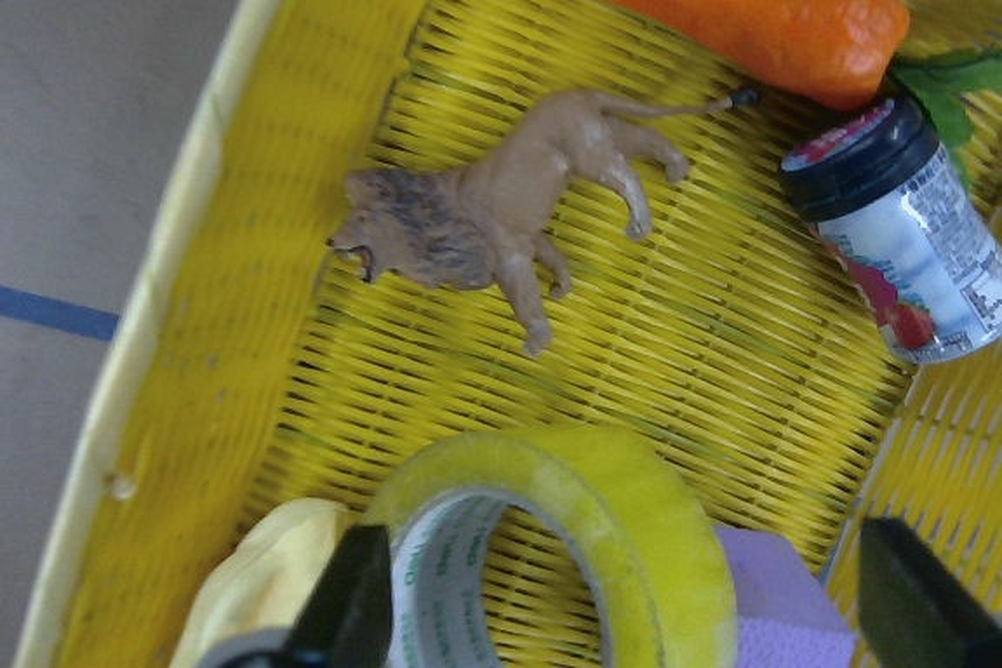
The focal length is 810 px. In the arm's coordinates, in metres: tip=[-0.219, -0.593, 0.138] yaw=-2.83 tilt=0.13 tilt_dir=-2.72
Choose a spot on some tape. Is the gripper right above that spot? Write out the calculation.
Tape: at (635, 529)
Spot straight below the gripper: (584, 459)
Offset right in the picture ≈ 0.012 m
Offset up in the picture ≈ -0.015 m
Picture right, in the arm's axes = (cos(yaw), sin(yaw)) = (cos(-2.83), sin(-2.83)) = (-0.952, -0.307)
Picture up, in the arm's axes = (-sin(yaw), cos(yaw)) = (0.307, -0.952)
Move = offset right × picture right + offset up × picture up = 0.012 × (-0.952, -0.307) + (-0.015) × (0.307, -0.952) = (-0.016, 0.011) m
New position = tip + move = (-0.219, -0.593) + (-0.016, 0.011) = (-0.235, -0.582) m
Distance to move = √((-0.016)² + 0.011²) = 0.019 m
Lined up (within 0.02 m)? 0.019 < 0.02, so yes
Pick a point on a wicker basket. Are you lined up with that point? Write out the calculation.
Wicker basket: at (395, 33)
Spot straight below the gripper: (584, 459)
Offset right in the picture ≈ -0.050 m
Offset up in the picture ≈ 0.120 m
Picture right, in the arm's axes = (cos(yaw), sin(yaw)) = (cos(-2.83), sin(-2.83)) = (-0.952, -0.307)
Picture up, in the arm's axes = (-sin(yaw), cos(yaw)) = (0.307, -0.952)
Move = offset right × picture right + offset up × picture up = -0.050 × (-0.952, -0.307) + 0.120 × (0.307, -0.952) = (0.084, -0.099) m
New position = tip + move = (-0.219, -0.593) + (0.084, -0.099) = (-0.135, -0.692) m
Distance to move = √(0.084² + (-0.099)²) = 0.130 m
Lined up (within 0.02 m)? 0.130 ≥ 0.02, so no
